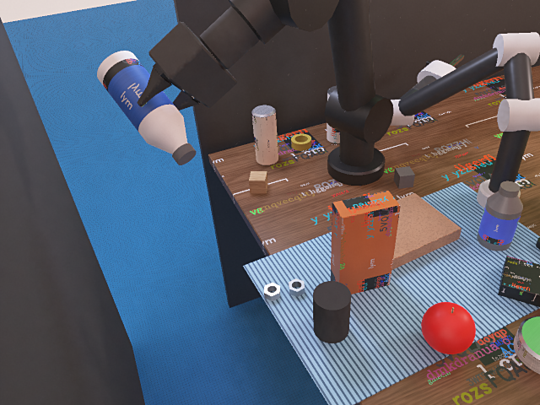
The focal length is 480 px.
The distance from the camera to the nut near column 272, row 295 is 78.7 centimeters.
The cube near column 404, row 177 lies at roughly 100.2 centimeters from the camera.
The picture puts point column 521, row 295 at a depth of 75.4 centimeters.
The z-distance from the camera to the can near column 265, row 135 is 106.5 centimeters.
